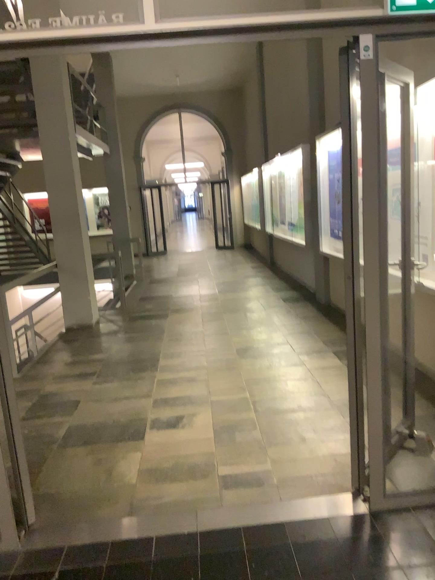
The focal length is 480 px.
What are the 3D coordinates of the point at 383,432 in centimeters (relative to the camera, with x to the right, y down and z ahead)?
(78, 70, 225)

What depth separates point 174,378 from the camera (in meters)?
4.14

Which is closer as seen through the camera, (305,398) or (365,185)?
(365,185)

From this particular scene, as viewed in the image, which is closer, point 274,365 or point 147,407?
point 147,407

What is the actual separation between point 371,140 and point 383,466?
1.49 meters

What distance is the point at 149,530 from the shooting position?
2.24 m

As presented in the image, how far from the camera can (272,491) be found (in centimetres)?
247

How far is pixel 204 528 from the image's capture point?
223 cm

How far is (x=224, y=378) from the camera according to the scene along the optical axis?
407 cm

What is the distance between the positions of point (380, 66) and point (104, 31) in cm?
149

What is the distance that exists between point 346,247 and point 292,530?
1.31 m

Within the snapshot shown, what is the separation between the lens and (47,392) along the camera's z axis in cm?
407

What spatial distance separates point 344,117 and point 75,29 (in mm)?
1172

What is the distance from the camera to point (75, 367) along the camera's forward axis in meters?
4.57

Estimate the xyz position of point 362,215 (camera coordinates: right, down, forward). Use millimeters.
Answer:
(642, -301, 2123)

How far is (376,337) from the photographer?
2.22 m

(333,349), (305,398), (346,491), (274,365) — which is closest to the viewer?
(346,491)

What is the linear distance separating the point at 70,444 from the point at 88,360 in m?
1.60

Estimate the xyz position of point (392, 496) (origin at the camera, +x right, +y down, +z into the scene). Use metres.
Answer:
(0.84, 1.01, 2.30)

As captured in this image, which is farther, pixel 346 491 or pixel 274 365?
pixel 274 365

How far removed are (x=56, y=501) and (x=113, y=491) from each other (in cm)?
29

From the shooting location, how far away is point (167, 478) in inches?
105

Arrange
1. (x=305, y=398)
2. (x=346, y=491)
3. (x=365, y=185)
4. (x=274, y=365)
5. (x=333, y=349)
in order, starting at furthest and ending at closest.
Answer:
(x=333, y=349) > (x=274, y=365) > (x=305, y=398) > (x=346, y=491) > (x=365, y=185)
